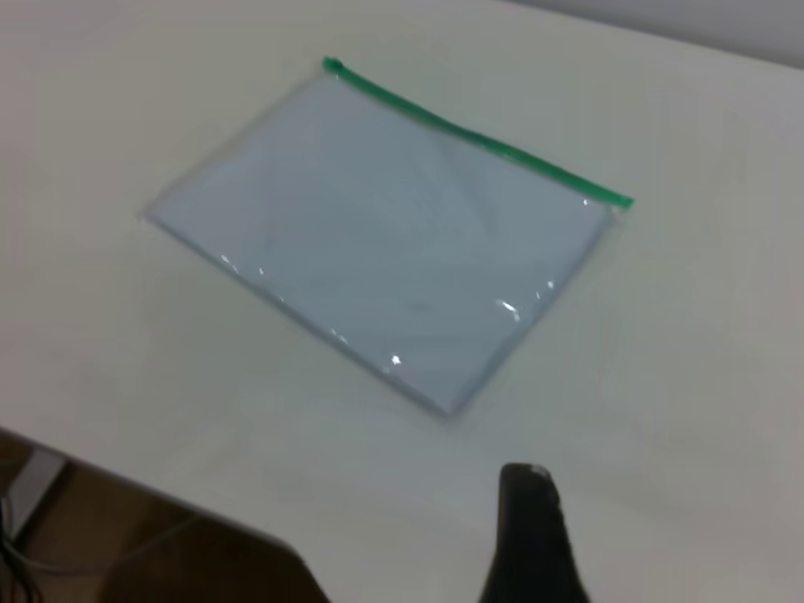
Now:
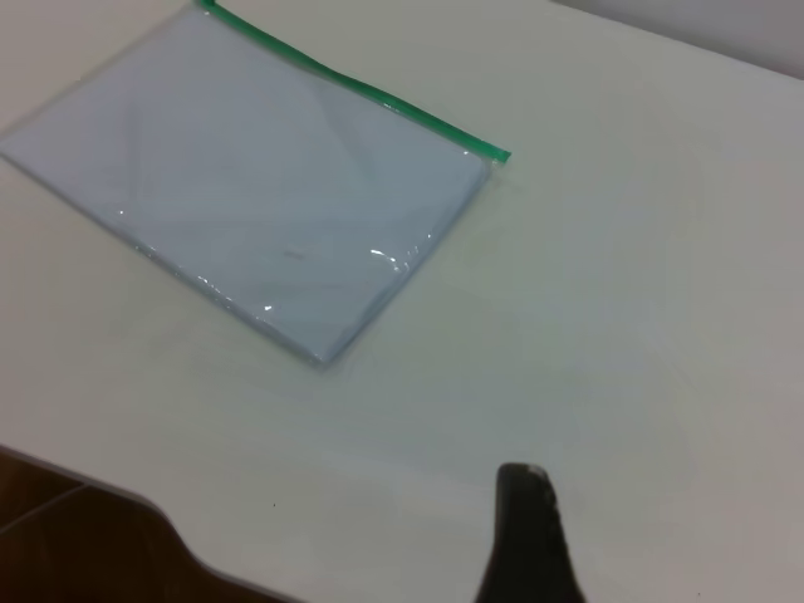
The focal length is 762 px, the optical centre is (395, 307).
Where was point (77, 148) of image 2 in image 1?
[221, 212]
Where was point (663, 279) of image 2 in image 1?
[801, 326]
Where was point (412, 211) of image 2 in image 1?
[533, 261]
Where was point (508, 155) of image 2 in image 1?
[630, 201]
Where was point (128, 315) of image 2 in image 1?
[268, 368]
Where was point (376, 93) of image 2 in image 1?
[496, 145]
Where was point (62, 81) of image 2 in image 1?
[207, 149]
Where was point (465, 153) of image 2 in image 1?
[586, 202]
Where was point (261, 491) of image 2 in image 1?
[392, 540]
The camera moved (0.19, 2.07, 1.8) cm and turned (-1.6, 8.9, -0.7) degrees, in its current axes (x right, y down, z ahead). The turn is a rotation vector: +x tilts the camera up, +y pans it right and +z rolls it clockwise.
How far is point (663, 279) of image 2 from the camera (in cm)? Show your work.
Match in image 1: (801, 326)
Lens distortion: small
Corrected for the turn = (801, 326) rotated by (1.6, -8.9, 0.7) degrees = (659, 308)
Shift in y = 308 − 279 = 29 px
Pixels from centre = 308 − 307 = 1 px
Depth = (focal length × move down − pixels from centre × move ahead) ÷ shift = (762 × 2.07 − 1 × 1.8) ÷ 29 = (1577.34 − 1.8) ÷ 29 = 1575.54 ÷ 29 = 54.3 cm
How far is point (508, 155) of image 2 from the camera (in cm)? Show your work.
Match in image 1: (630, 201)
Lens distortion: small
Corrected for the turn = (630, 201) rotated by (1.6, -8.9, 0.7) degrees = (507, 185)
Shift in y = 185 − 155 = 30 px
Pixels from centre = 185 − 307 = -122 px
Depth = (focal length × move down − pixels from centre × move ahead) ÷ shift = (762 × 2.07 − (-122) × 1.8) ÷ 30 = (1577.34 − (-219.6)) ÷ 30 = 1796.94 ÷ 30 = 59.9 cm
